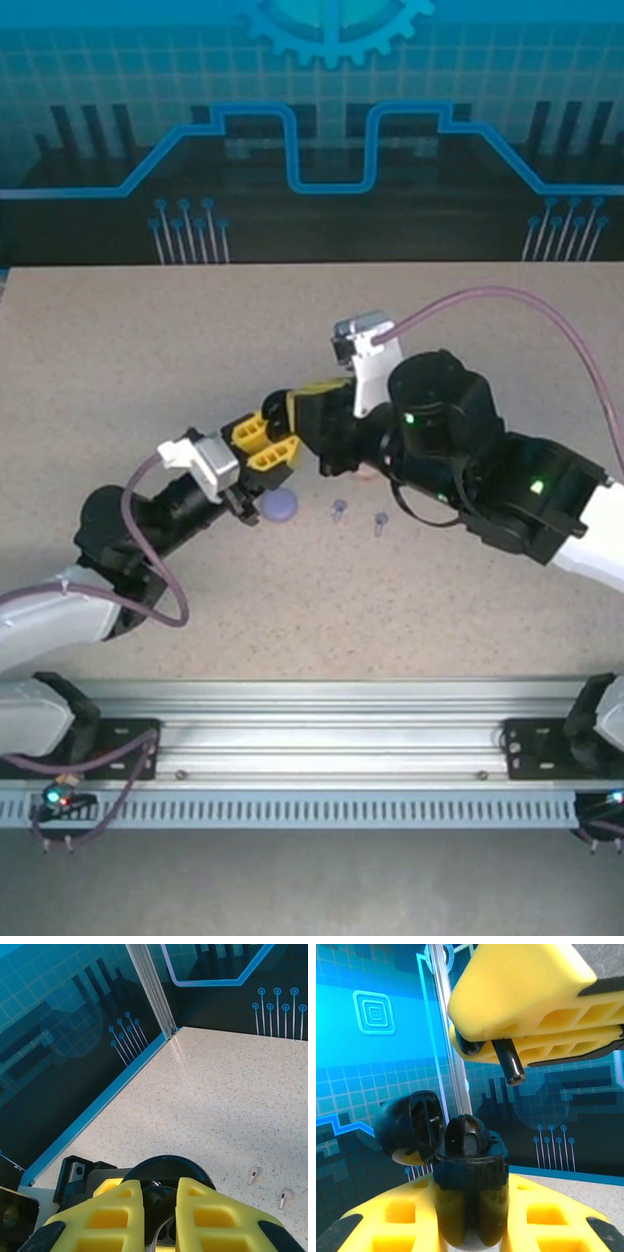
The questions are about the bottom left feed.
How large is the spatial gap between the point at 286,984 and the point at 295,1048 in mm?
150

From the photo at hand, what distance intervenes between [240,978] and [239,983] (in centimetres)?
1.3

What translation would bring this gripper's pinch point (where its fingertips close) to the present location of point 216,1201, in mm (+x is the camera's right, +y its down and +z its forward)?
(16, -6, -20)

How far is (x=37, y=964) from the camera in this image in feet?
1.879

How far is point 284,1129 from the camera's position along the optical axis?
0.473 m

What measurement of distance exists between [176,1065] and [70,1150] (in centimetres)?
37.3

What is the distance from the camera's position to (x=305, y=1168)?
1.351ft

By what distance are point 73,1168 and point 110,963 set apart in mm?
659

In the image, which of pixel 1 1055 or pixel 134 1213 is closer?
pixel 134 1213

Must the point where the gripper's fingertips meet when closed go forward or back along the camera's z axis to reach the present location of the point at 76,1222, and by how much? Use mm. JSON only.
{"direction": "back", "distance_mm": 30}

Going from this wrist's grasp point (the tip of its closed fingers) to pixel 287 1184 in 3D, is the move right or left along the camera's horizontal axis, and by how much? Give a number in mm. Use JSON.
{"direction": "right", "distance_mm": 218}

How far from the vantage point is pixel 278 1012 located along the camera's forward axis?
60.3cm

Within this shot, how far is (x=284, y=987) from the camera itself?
554mm

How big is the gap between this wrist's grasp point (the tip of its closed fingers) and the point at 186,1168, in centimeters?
2.7

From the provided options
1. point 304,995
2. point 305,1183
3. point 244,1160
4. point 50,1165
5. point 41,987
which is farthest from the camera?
point 50,1165

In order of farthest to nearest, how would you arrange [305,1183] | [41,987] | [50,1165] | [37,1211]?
[50,1165] → [41,987] → [305,1183] → [37,1211]

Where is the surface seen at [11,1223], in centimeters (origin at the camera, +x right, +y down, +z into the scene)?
(-7.1, 6.3, 12.4)

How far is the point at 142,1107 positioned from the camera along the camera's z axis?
0.662m

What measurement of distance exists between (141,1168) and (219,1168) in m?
0.382

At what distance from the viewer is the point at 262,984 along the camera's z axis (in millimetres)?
582

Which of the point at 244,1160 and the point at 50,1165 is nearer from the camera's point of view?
the point at 244,1160

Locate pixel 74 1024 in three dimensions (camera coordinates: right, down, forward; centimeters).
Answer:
(-21.2, -19.7, 67.4)

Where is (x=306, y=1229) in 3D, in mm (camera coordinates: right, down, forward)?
(222, 190, 356)

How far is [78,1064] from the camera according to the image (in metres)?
0.711

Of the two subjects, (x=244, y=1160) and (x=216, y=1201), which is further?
(x=244, y=1160)

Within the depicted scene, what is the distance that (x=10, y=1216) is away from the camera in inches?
4.91

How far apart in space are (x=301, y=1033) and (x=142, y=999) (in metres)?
0.473
